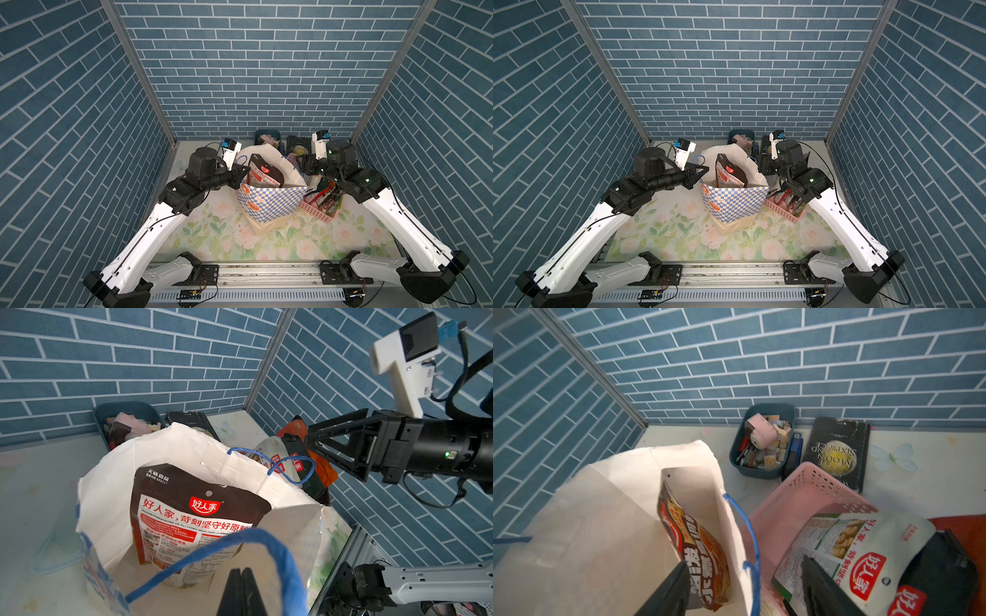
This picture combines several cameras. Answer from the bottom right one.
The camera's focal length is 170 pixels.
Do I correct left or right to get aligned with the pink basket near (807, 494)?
right

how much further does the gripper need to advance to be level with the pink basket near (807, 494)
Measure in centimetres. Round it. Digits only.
32

